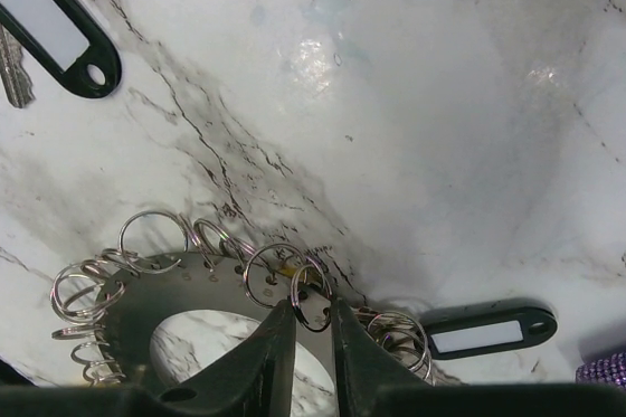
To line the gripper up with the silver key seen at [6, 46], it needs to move nine centimetres to the left.
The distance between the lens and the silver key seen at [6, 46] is thirteen centimetres.
